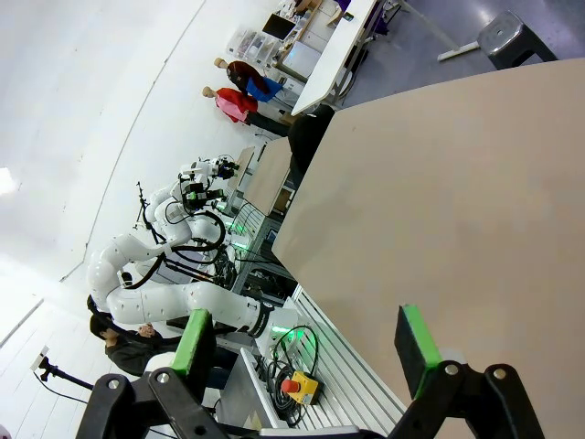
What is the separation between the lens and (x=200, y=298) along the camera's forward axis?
97.2 cm

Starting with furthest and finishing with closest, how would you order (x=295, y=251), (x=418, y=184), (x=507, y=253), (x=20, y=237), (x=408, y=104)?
(x=20, y=237) → (x=295, y=251) → (x=408, y=104) → (x=418, y=184) → (x=507, y=253)

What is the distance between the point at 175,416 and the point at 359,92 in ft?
12.70

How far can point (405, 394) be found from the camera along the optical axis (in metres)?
0.44

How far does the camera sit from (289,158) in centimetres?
224.9

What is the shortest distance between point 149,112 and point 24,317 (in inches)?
126.64

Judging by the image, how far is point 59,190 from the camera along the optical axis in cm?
396.2

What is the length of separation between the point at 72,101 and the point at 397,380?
5.08 meters

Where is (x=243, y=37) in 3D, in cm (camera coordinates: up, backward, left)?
(281.8, -447.2, 77.2)

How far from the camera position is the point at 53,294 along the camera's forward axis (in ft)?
11.33

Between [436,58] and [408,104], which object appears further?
[436,58]

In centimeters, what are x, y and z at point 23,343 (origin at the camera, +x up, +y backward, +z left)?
(-117.2, -232.1, 265.9)

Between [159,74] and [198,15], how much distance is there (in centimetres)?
111.3

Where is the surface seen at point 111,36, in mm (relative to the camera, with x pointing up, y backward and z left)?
(2705, -3745, 2632)

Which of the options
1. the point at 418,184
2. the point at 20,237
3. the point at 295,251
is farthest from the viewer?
the point at 20,237

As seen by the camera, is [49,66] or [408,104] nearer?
[408,104]

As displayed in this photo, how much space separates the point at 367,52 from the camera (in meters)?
3.84

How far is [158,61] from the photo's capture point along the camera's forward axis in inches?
164.00

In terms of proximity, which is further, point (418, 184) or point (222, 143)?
point (222, 143)

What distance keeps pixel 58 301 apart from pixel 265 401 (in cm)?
374.3

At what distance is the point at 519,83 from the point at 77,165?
198.15 inches

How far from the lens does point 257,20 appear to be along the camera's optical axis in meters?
4.55

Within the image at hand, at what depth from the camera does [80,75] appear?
3.71 m
